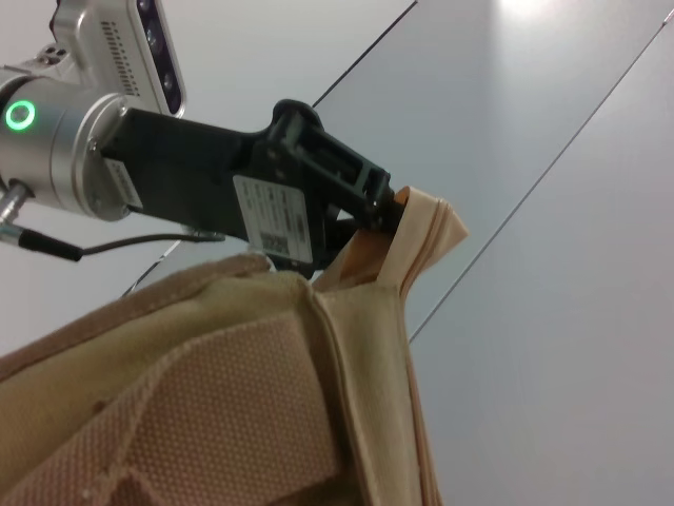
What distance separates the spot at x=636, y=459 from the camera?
The depth is 18.6 in.
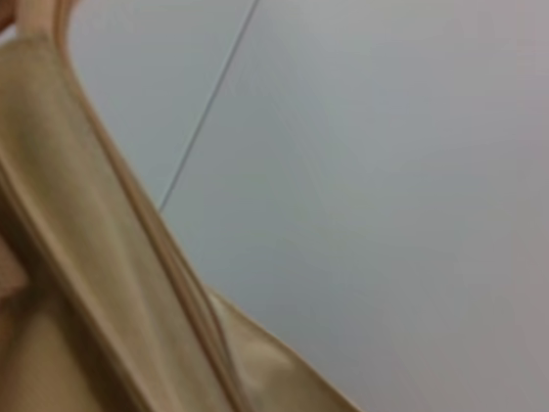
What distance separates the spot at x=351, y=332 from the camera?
The depth is 16.6 in.
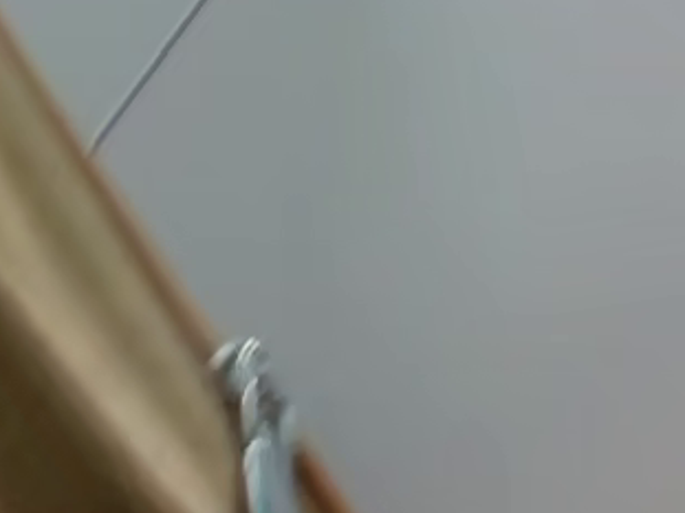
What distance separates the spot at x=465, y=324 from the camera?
The depth is 18.9 in.
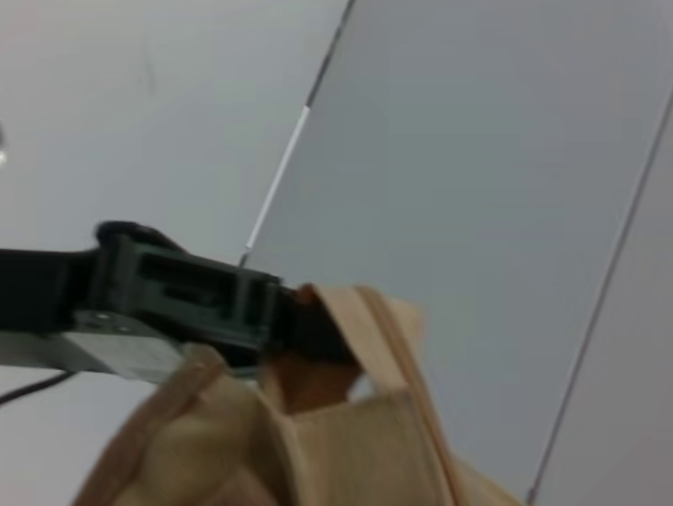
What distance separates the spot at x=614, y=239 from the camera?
The depth is 22.0 in.
